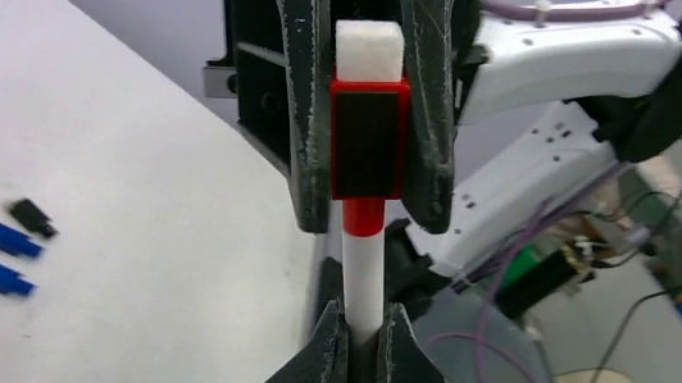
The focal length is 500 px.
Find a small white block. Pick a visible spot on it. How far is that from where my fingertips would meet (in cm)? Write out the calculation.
Where the fingertips would meet: at (377, 306), depth ≈ 14.8 cm
Small white block: at (367, 46), depth ≈ 8.0 cm
Forward = object depth − fingertip depth = 8.0 − 14.8 = -6.8 cm
Right of the fingertips ≈ 0.2 cm
Down from the fingertips ≈ -5.3 cm
Straight-line distance = √(forward² + right² + down²) = √((-6.8)² + 0.2² + (-5.3)²) = 8.6 cm
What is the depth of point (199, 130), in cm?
61.3
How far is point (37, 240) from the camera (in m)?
0.363
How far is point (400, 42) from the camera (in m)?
0.081
